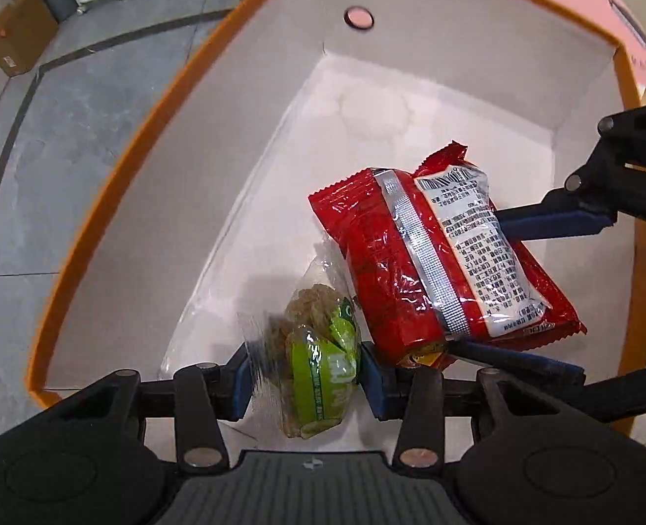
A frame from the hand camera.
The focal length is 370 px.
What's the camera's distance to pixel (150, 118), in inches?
Close to 4.9 in.

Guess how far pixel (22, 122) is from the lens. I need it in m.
0.808 m.

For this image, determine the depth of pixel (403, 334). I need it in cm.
I'd say 12.8 cm.

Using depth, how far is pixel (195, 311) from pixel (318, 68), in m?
About 0.208 m apart.

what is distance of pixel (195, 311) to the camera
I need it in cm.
Estimated at 22.0 cm.

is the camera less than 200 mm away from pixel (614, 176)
yes

